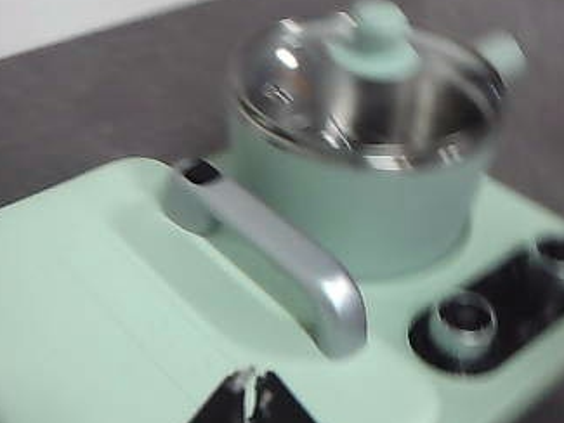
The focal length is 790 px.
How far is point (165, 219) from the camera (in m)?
0.440
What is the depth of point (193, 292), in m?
0.395
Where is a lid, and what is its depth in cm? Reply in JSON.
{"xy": [354, 87], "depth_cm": 43.7}
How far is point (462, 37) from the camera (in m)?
0.812
